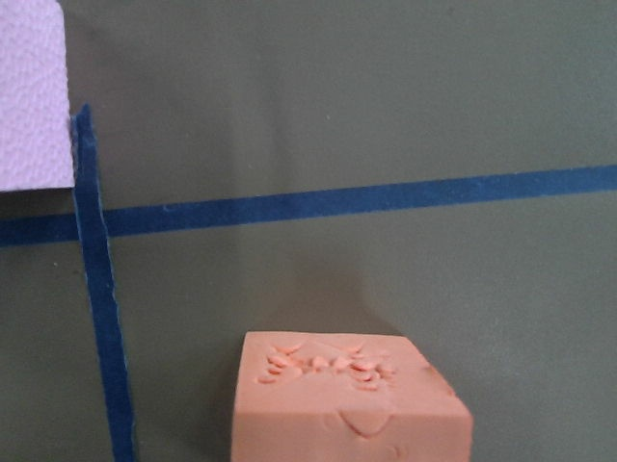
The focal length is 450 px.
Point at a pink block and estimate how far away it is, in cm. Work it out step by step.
Location: (322, 397)
Edges: (236, 397), (456, 397)
Size in the image = 456 − 236 = 220 px
Actual size ≈ 5.8 cm
Distance from the camera = focal length × actual size / size in the image = 450 × 5.8 / 220 = 11.9 cm
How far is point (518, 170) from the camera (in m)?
0.17
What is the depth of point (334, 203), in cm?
16.4
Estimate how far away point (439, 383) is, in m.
0.13
